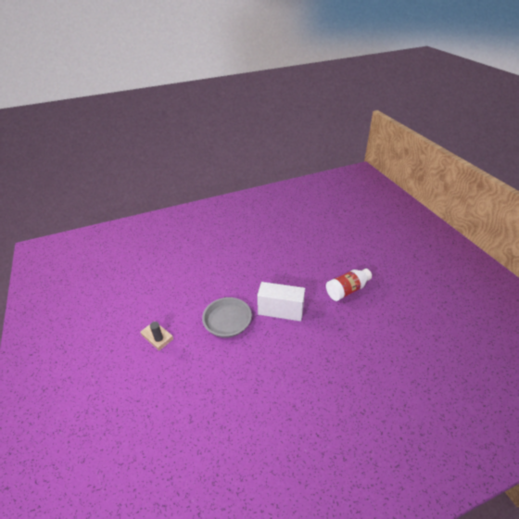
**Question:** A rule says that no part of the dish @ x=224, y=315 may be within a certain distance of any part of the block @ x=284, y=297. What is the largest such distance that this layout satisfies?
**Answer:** 18mm.

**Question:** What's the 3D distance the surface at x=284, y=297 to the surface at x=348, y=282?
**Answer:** 182mm.

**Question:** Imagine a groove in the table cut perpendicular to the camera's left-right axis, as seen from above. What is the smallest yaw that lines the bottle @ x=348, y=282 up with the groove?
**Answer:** 61 degrees.

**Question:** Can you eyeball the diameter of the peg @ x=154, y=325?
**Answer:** 22mm.

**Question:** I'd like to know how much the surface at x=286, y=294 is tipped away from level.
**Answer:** 0 degrees.

